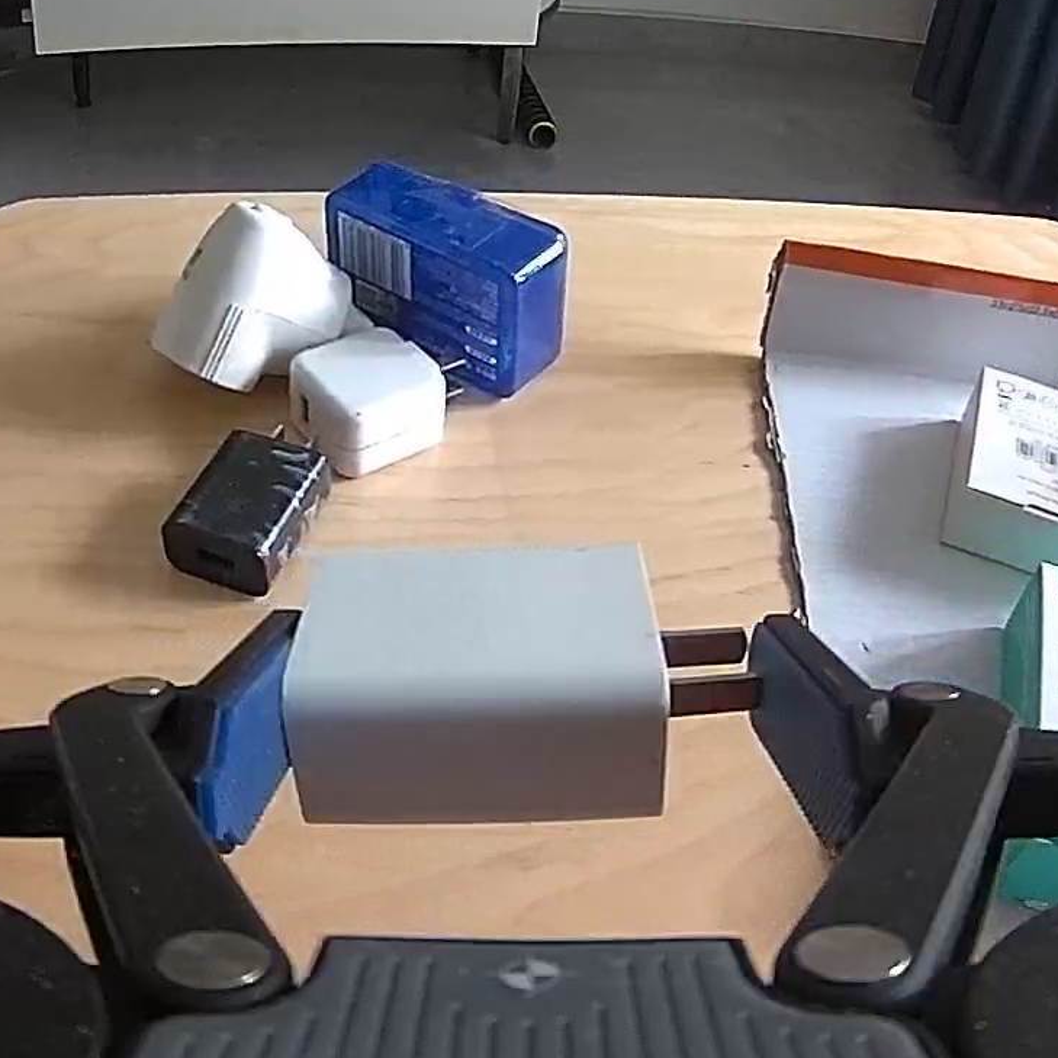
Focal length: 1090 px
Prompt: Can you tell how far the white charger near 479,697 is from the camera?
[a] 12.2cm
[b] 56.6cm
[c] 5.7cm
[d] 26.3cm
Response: a

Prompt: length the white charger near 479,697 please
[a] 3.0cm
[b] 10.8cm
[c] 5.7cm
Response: c

